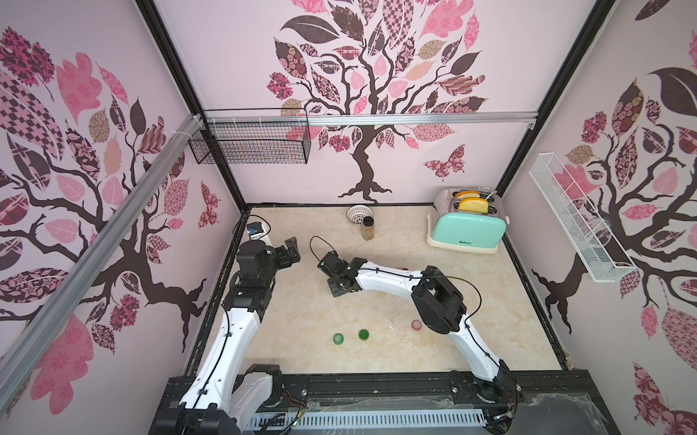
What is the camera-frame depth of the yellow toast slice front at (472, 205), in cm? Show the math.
True span ≈ 10.7 cm
Edge pixels: (457, 205), (488, 205)
Span in the image = 488 - 457 = 31 px
Focal length ≈ 260 px
Depth = focal length · true span / span in the image = 260 · 10.7 / 31 = 89.7 cm
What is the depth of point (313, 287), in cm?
97.6
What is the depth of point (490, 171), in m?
1.145
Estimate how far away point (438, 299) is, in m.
0.591
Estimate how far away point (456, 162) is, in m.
1.116
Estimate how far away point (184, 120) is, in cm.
86.1
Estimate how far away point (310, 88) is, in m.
0.878
